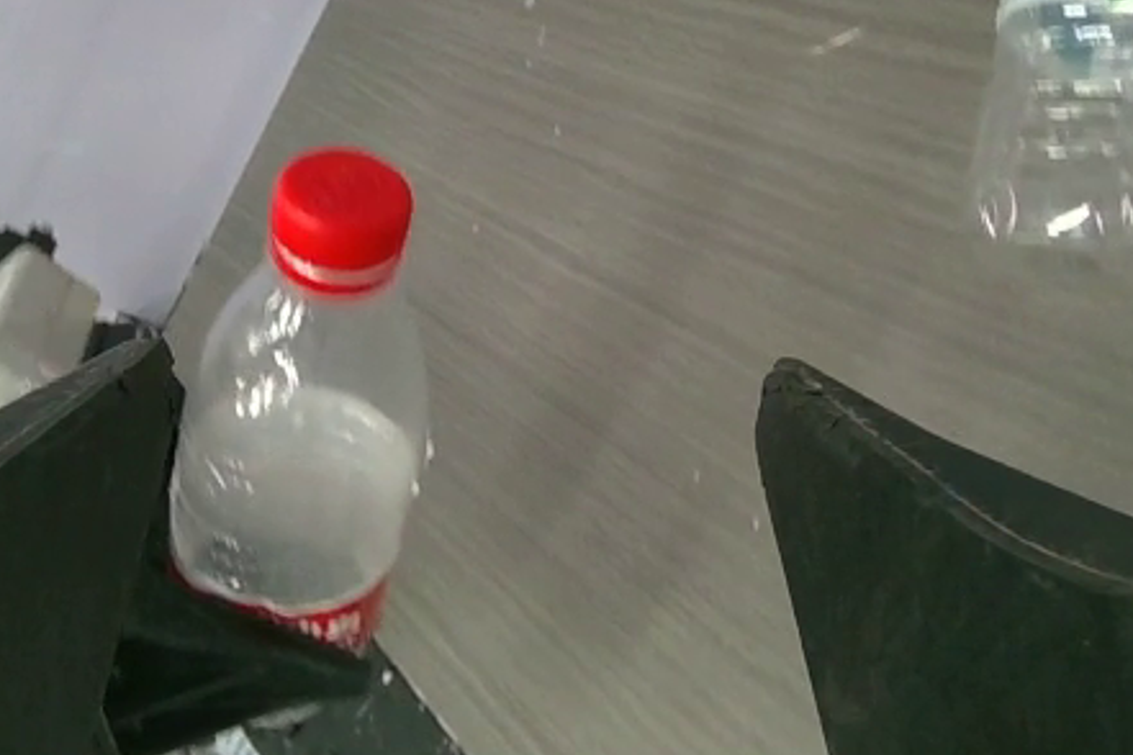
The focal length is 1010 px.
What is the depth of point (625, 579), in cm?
44.1
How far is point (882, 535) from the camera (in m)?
0.102
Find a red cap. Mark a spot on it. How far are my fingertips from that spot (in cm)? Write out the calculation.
Where the fingertips would meet: at (457, 375), depth: about 14.9 cm
Red cap: at (345, 204), depth: about 21.9 cm
Forward = object depth - fingertip depth = 21.9 - 14.9 = 7.0 cm
Right of the fingertips: about -2.6 cm
Down from the fingertips: about -2.9 cm
Distance = sqrt(forward^2 + right^2 + down^2) = sqrt(7.0^2 + (-2.6)^2 + (-2.9)^2) = 8.0 cm
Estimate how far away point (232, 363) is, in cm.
25.0
